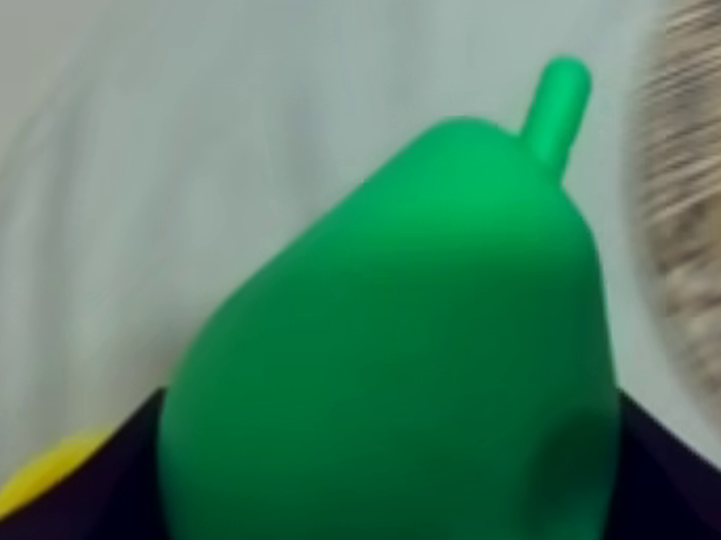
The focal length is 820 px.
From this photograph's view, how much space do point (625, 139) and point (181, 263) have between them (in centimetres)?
23.0

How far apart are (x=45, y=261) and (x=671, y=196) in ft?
1.109

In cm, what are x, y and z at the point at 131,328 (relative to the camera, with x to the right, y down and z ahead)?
(-12.3, 3.2, 42.6)

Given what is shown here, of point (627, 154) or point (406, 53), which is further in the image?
point (406, 53)

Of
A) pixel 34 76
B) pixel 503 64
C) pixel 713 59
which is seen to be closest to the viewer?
pixel 713 59

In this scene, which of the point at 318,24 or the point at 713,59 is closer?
the point at 713,59

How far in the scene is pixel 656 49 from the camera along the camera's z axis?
1.109 ft

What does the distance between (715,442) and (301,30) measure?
28.4 centimetres

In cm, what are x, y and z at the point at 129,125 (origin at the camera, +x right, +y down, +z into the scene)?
(-12.8, -8.0, 43.2)

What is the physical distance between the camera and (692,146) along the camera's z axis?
33.5 cm

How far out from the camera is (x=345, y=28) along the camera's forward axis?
395mm

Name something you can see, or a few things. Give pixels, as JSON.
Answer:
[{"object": "yellow lattice-walled basket", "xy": [51, 480]}, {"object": "smooth green toy pear", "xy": [394, 354]}]

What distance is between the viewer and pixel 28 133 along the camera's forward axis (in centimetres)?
45.3

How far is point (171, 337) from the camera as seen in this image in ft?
1.373

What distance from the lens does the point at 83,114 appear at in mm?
442

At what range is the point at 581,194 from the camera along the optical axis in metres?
0.358

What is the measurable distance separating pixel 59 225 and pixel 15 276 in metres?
0.045

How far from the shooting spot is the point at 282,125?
404mm
